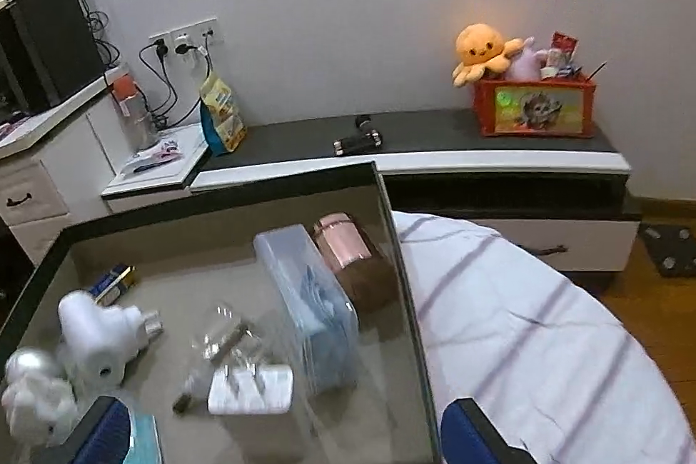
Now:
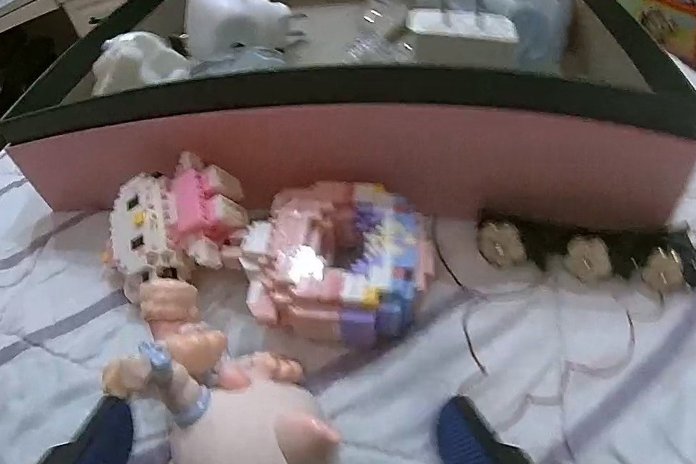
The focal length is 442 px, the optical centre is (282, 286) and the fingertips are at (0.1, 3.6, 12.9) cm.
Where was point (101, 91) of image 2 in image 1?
[10, 429]
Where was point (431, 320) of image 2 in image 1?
out of view
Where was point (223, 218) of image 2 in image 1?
out of view
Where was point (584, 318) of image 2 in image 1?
out of view
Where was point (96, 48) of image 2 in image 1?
[1, 366]
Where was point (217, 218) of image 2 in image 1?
out of view
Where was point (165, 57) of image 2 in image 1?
[52, 390]
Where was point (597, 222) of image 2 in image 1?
out of view
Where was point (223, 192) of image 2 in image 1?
out of view
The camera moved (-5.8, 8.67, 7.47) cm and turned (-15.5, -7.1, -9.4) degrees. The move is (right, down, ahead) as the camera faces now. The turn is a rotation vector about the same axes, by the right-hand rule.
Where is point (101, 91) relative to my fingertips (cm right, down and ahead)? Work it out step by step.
Same point in image 1: (10, 429)
Lens distortion: too large to triangulate
Depth by eye ≈ 18.5 cm
Right of the camera ≈ -8.7 cm
Down from the camera ≈ -9.4 cm
Offset = (right, down, depth) - fingertips = (-8.7, -9.4, 18.5) - (0.1, 3.6, 12.9) = (-8.8, -13.0, 5.6) cm
Would closing now pinch that exact spot? no
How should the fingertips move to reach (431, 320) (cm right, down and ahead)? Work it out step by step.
Same point in image 1: out of view, so can't triangulate
Depth by eye ≈ 12.7 cm
Right of the camera ≈ 4.5 cm
Down from the camera ≈ 1.0 cm
Offset = (right, down, depth) - fingertips = (4.5, 1.0, 12.7) - (0.1, 3.6, 12.9) = (4.4, -2.6, -0.2) cm
Would closing now pinch that exact spot? no
